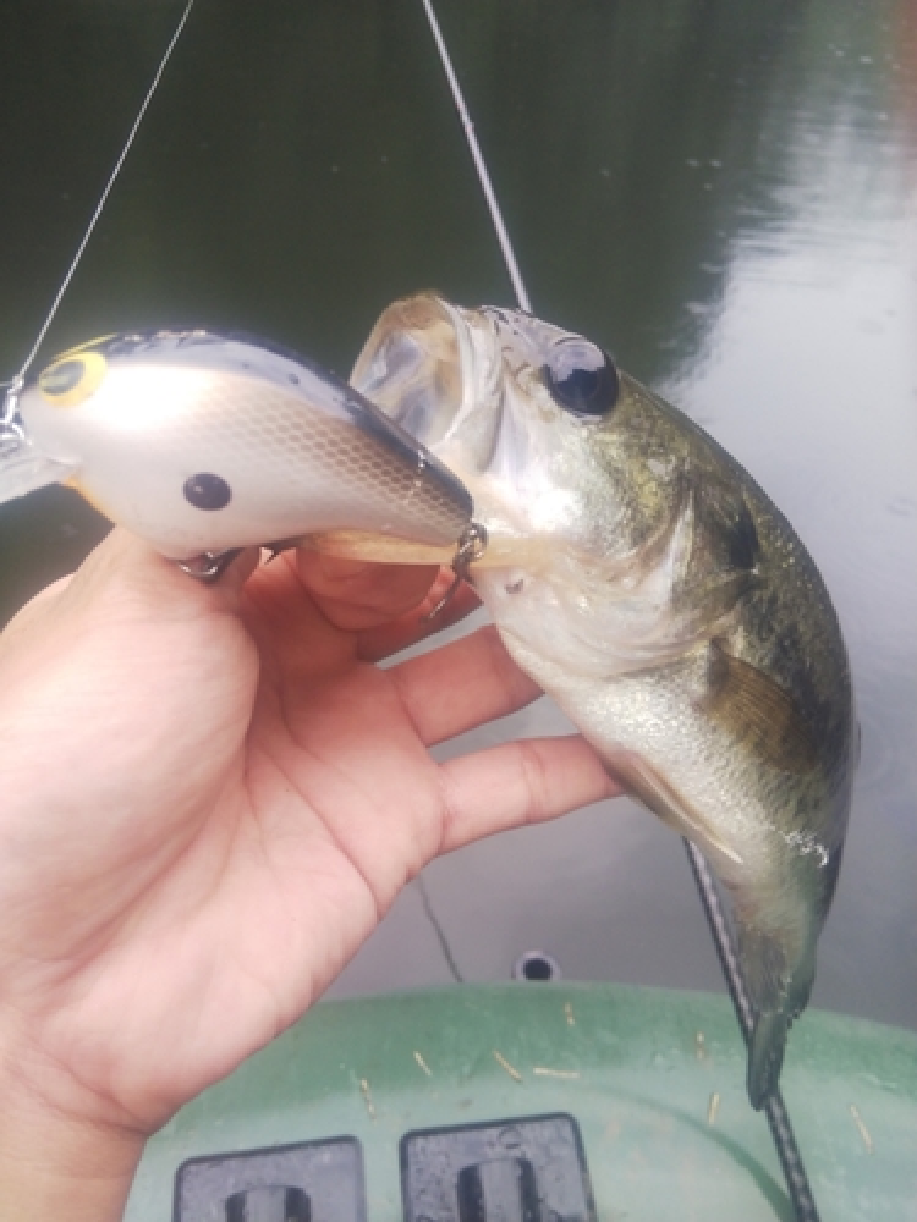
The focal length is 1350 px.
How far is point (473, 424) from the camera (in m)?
0.23
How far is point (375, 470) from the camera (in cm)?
19.6
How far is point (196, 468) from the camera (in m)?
0.19
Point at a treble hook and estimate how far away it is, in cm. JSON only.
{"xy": [460, 565], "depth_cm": 22.9}
